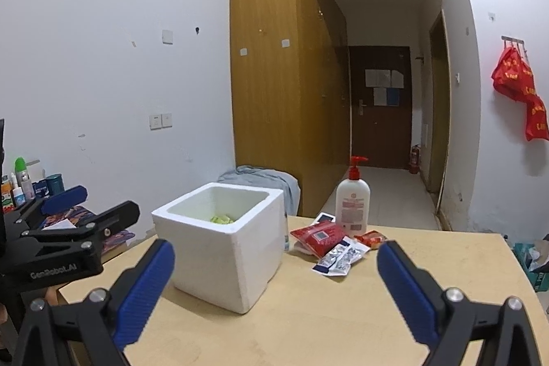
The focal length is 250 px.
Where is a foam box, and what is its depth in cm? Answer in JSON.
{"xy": [225, 266], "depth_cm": 34.0}
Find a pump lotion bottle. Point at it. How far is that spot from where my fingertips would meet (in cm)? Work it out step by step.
Where the fingertips would meet: at (277, 240), depth: about 12.9 cm
Pump lotion bottle: at (353, 192), depth: about 56.0 cm
Forward = object depth - fingertip depth = 56.0 - 12.9 = 43.1 cm
Right of the fingertips: about 17.8 cm
Down from the fingertips: about 1.3 cm
Distance = sqrt(forward^2 + right^2 + down^2) = sqrt(43.1^2 + 17.8^2 + 1.3^2) = 46.6 cm
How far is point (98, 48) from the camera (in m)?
0.91
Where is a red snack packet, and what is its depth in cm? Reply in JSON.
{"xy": [321, 236], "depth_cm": 51.7}
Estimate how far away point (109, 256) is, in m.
0.53
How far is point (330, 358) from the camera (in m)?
0.27
